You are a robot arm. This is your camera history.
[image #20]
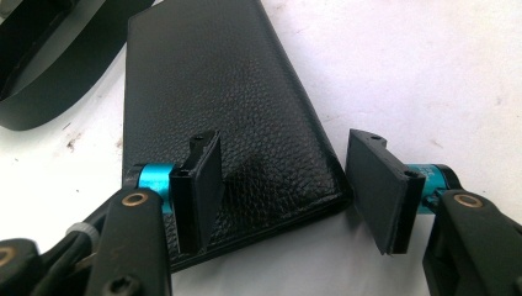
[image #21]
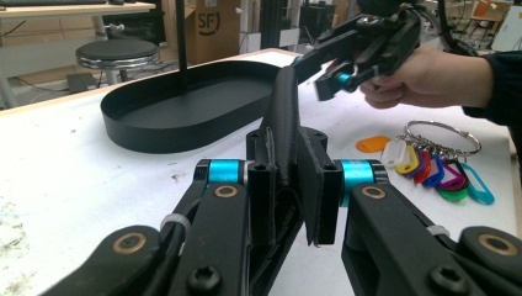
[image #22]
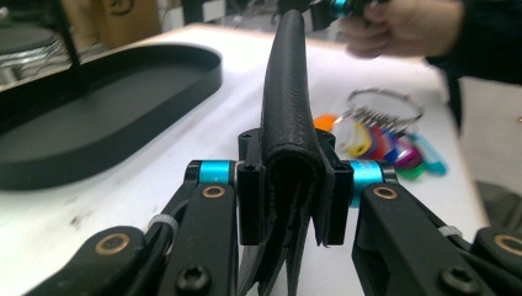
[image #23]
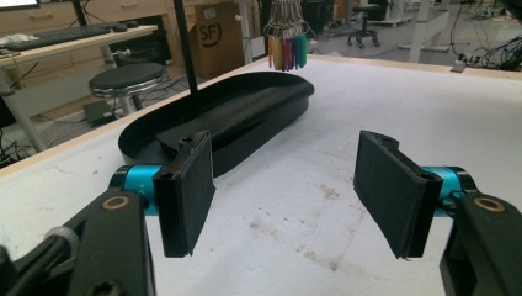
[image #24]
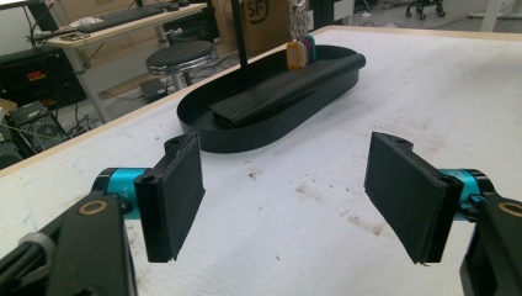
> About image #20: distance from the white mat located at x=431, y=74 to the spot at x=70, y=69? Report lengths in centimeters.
23.2 cm
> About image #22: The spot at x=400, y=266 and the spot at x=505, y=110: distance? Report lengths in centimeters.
239.0 cm
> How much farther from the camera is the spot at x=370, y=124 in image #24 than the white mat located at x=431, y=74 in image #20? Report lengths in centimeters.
18.4 cm
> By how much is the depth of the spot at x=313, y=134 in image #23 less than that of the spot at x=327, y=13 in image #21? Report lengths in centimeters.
313.3 cm
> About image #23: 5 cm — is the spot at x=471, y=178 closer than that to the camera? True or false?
False
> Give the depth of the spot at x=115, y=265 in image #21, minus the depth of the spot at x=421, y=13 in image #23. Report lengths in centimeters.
-223.9 cm
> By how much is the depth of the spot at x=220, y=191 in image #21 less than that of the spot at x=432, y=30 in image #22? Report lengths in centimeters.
21.6 cm
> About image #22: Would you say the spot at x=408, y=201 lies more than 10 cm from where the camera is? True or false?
False
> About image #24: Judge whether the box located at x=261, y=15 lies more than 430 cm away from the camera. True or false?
False
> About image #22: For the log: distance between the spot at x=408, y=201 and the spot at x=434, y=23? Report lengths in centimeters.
29.9 cm
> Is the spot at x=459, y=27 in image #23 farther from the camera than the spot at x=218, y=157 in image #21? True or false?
True
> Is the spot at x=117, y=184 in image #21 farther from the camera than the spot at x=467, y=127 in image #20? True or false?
True
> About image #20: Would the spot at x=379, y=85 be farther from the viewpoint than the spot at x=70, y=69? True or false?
False
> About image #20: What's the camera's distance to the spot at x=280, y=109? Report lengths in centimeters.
11.7 cm
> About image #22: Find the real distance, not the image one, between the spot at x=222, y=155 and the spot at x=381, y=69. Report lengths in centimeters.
32.6 cm
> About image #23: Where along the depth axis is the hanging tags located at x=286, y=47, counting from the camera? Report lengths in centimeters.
36.3 cm
